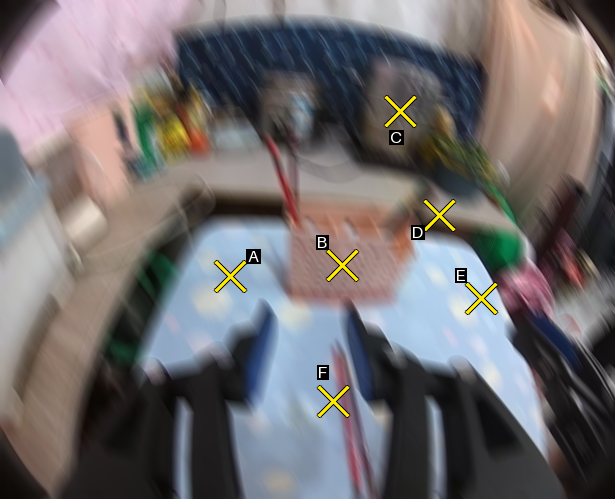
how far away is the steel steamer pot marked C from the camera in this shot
Roughly 56.9 centimeters.
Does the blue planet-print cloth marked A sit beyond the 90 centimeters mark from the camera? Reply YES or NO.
NO.
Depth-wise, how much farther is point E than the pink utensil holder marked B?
7.4 centimeters farther.
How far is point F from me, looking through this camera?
It's 25.6 centimeters away.
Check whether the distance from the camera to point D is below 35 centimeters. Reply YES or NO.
NO.
